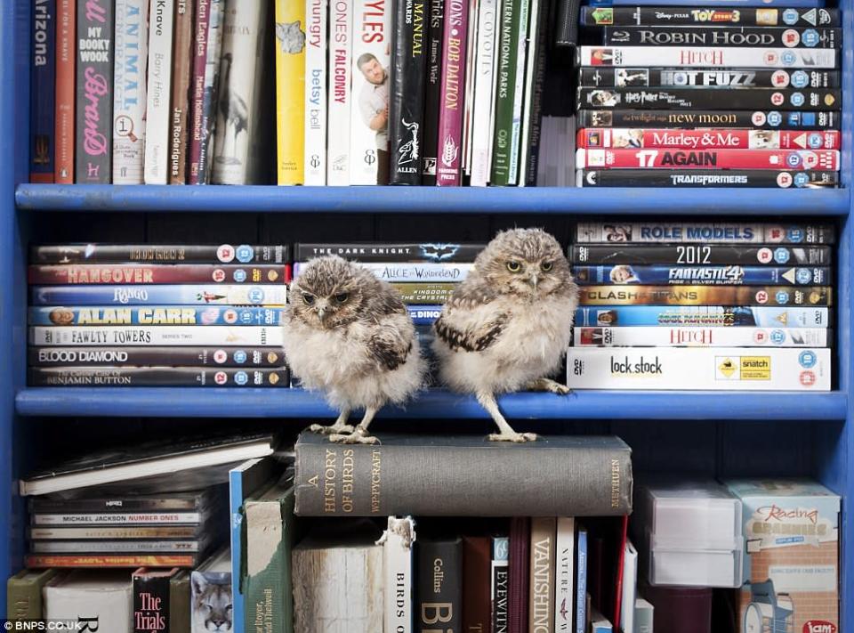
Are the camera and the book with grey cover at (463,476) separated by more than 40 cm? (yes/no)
Yes.
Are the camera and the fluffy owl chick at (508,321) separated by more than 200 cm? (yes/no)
No.
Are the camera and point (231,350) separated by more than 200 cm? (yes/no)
No.
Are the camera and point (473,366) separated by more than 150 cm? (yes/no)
No.
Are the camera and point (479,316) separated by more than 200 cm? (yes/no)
No.
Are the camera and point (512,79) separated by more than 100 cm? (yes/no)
No.
